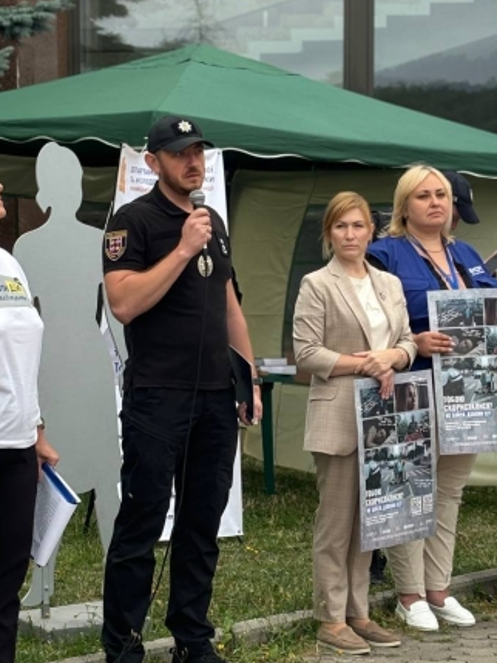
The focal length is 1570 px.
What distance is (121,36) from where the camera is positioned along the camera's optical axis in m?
14.2

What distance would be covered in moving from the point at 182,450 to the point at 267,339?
677 cm

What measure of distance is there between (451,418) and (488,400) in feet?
0.77

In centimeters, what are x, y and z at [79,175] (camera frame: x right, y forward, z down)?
(-71, 660, -66)

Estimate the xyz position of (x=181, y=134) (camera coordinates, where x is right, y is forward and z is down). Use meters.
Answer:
(-0.23, 5.35, -0.67)

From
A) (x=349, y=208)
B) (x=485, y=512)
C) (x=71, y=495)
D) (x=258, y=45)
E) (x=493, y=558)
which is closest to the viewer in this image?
(x=71, y=495)

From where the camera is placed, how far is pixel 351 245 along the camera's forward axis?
623 cm

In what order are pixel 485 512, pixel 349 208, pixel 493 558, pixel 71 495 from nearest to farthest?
pixel 71 495, pixel 349 208, pixel 493 558, pixel 485 512

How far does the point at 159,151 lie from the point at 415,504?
1978mm

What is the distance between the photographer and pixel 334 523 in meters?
6.28

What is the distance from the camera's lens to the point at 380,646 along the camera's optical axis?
6323 millimetres

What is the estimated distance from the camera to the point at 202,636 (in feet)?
18.6

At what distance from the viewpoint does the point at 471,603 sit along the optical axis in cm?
727

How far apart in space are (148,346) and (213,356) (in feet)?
0.76

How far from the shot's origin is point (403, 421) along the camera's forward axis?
251 inches

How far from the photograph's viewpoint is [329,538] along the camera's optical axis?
6.29 m

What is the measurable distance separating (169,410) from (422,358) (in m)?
1.71

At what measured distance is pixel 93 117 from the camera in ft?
31.0

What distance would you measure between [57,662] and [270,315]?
21.9 feet

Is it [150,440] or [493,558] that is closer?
[150,440]

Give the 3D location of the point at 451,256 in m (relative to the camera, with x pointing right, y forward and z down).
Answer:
(0.88, 6.78, -0.32)

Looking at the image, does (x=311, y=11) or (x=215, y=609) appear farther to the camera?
(x=311, y=11)
